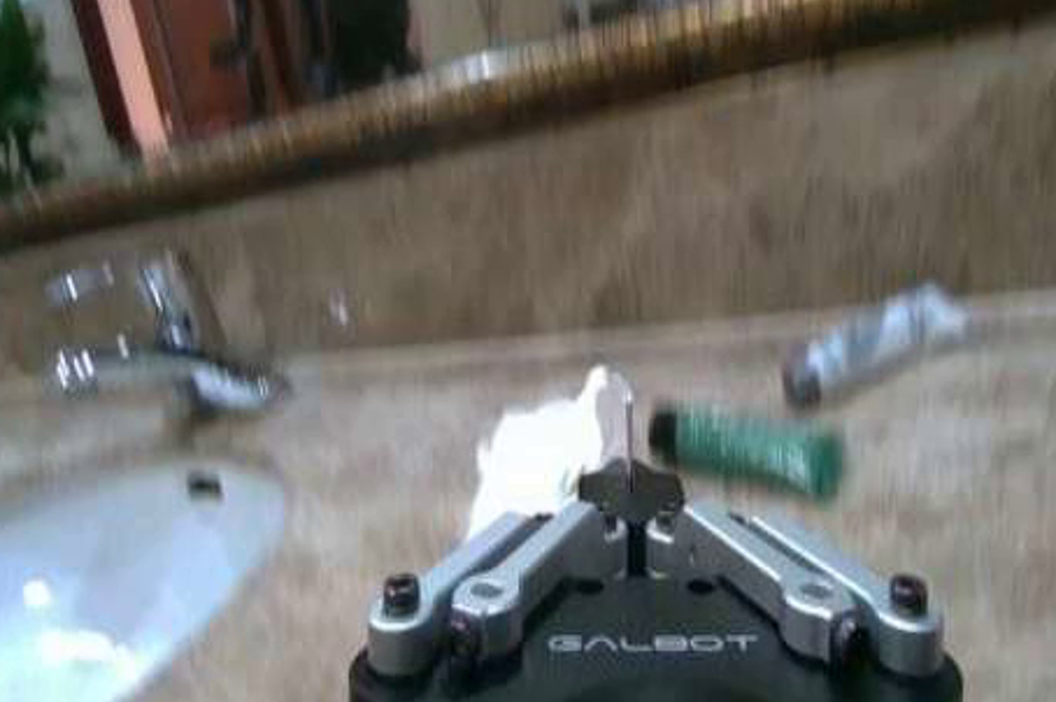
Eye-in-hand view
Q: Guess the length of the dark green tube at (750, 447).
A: 10.1 cm
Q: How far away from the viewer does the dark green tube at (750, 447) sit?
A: 38.9 cm
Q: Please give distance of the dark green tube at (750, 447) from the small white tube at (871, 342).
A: 10.4 cm
